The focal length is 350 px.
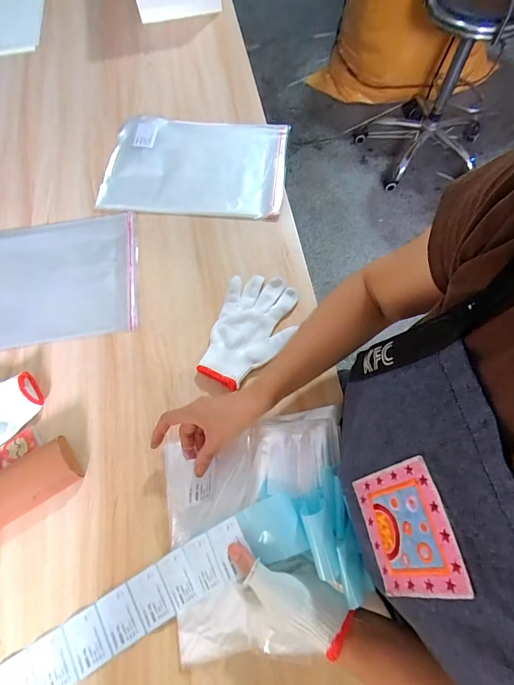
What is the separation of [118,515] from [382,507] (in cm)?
35.1

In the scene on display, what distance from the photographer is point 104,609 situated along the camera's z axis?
41.8 cm

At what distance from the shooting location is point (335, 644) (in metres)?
0.329

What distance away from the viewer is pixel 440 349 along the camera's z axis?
0.242m

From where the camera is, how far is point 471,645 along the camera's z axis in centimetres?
20.2

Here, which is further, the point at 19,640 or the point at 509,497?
the point at 19,640

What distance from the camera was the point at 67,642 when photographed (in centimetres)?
40.8

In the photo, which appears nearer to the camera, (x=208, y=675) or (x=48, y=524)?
(x=208, y=675)

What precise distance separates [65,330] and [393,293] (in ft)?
1.706

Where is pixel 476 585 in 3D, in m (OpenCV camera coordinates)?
(0.127, 0.140, 0.204)

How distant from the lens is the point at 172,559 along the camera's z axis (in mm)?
422

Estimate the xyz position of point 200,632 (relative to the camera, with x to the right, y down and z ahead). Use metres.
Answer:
(-0.063, 0.327, 0.400)

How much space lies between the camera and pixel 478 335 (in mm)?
219

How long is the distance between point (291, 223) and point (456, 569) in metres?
0.548

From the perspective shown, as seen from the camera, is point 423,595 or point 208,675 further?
point 208,675

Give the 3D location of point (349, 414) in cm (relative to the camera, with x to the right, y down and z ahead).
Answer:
(9.2, 7.1, 35.2)

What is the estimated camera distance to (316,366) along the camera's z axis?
17.25 inches

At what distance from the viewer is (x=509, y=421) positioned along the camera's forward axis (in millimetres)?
196

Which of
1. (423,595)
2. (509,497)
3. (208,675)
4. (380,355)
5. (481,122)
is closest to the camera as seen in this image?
(509,497)

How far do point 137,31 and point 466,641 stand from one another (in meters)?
1.237

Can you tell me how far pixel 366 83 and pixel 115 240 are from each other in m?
1.973

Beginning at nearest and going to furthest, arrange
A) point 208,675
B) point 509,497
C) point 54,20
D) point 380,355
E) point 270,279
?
point 509,497 < point 380,355 < point 208,675 < point 270,279 < point 54,20

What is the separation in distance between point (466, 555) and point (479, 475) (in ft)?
0.160
